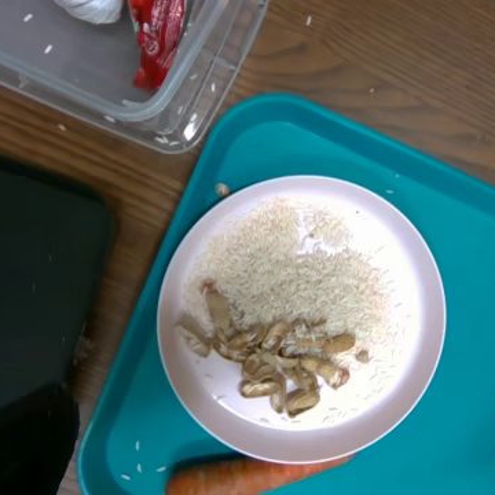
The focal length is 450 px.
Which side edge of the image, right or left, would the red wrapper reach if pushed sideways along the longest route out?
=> Right
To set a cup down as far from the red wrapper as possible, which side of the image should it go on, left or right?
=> Right
